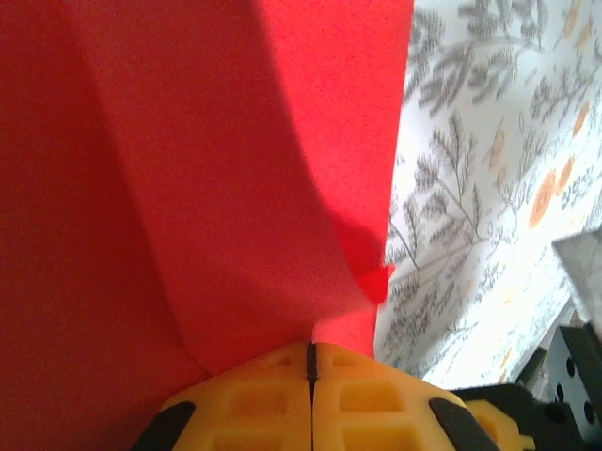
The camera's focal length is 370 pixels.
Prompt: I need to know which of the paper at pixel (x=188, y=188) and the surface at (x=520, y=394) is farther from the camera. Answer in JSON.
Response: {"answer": "surface at (x=520, y=394)"}

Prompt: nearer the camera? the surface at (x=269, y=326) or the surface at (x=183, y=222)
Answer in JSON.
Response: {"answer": "surface at (x=183, y=222)"}

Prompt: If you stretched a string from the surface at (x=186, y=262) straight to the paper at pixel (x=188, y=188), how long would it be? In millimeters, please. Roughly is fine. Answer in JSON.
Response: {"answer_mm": 13}

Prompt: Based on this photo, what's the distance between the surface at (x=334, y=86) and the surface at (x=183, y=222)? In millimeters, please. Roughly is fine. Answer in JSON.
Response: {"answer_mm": 39}

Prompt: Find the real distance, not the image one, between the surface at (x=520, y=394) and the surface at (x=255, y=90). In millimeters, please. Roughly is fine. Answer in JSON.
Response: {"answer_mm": 130}

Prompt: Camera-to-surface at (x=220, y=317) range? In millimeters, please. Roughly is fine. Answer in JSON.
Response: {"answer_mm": 71}

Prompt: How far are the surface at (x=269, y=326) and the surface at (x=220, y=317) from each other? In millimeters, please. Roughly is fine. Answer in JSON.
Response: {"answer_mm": 14}

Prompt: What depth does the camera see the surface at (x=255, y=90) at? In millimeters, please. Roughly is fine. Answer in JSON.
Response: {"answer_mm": 61}

